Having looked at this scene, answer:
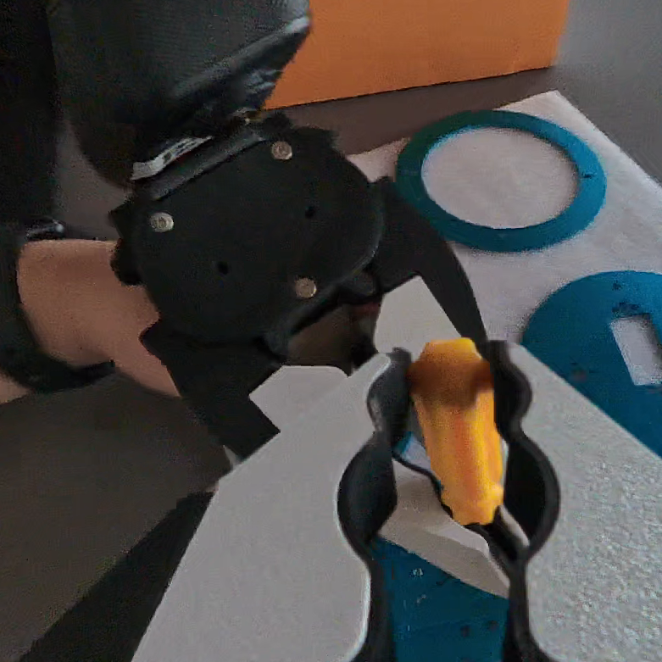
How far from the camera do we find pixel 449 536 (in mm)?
186

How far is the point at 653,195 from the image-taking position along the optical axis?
1.229 feet

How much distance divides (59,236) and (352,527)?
23.7cm

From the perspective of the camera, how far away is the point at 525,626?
0.226 ft

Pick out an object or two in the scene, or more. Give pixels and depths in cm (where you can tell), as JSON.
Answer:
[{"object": "blue ring", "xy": [499, 180]}, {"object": "rectangular cutout", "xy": [653, 374], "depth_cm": 30.1}, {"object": "handle", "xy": [455, 436], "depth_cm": 14.7}, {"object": "open orange box", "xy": [433, 13], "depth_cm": 42.3}]

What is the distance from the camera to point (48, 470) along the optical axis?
0.309 metres

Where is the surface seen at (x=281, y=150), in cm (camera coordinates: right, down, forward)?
(-1.2, -5.1, 21.4)

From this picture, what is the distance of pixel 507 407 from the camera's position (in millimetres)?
118

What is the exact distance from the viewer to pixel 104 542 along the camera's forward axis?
28.4 cm

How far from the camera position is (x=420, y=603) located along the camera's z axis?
0.804 feet

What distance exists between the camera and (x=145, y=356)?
253 mm

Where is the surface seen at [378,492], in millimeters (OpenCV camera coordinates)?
(8, 26, 104)
